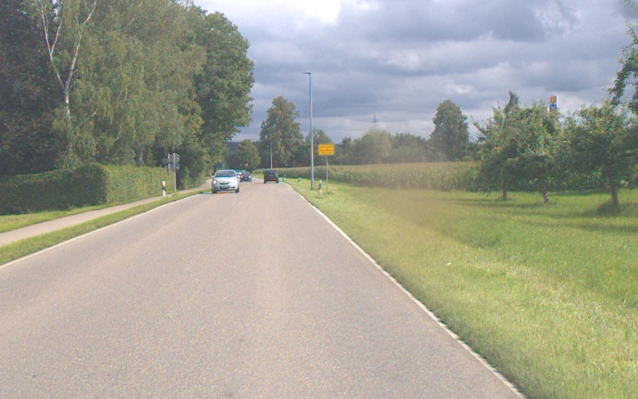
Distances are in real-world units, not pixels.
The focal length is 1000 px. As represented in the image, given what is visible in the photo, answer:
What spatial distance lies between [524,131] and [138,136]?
3259cm

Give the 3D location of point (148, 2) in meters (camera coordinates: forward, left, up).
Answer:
(79.10, 13.63, 15.02)

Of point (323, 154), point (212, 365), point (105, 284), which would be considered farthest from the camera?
point (323, 154)

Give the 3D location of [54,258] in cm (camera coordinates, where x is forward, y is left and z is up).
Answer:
(1776, 474, -100)

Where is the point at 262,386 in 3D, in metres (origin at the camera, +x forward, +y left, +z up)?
(7.10, 0.40, -1.26)

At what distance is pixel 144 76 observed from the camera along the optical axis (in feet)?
245

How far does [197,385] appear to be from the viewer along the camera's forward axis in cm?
708

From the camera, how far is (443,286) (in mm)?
12134

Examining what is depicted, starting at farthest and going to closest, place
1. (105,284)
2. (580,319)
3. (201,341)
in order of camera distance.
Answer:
(105,284)
(580,319)
(201,341)

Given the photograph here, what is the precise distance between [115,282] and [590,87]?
9.03 meters

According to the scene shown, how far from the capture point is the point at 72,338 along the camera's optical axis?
29.3 feet

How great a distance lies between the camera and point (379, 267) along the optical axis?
15.4 m

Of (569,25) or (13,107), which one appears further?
(13,107)

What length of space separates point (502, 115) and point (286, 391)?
53493 millimetres

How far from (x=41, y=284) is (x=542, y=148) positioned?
37711 millimetres

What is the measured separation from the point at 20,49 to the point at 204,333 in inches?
2361

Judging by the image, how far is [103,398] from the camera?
21.8 ft

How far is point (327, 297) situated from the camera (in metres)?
11.9

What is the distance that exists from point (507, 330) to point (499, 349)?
1.91 feet

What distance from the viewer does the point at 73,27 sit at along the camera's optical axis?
64.1m

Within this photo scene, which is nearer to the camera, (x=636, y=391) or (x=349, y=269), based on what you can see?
(x=636, y=391)

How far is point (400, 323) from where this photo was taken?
33.2 feet

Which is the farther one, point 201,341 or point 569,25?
point 201,341
